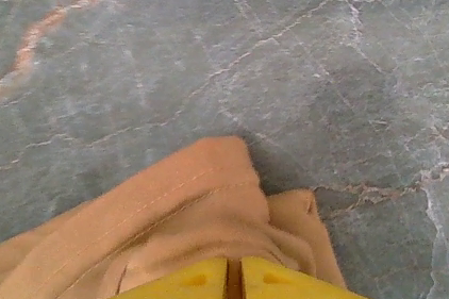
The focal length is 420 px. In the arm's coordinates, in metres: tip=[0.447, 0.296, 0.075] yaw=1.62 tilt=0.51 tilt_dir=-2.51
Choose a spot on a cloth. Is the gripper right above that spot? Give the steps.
Cloth: pixel (198, 205)
Where the gripper would land: (256, 248)
Error right in the image ≈ -0.018 m
Error up in the image ≈ 0.009 m
Image right, in the arm's axes = (cos(yaw), sin(yaw)) = (cos(1.62), sin(1.62)) = (-0.049, 0.999)
Image up, in the arm's axes = (-sin(yaw), cos(yaw)) = (-0.999, -0.049)
Move = error right · image right + error up · image up = -0.018 · (-0.049, 0.999) + 0.009 · (-0.999, -0.049) = (-0.008, -0.018) m
Target = tip + move = (0.447, 0.296) + (-0.008, -0.018) = (0.439, 0.278) m
Distance to move = √((-0.008)² + (-0.018)²) = 0.01970 m
Lined up (within 0.02 m)? 0.01970 < 0.02, so yes
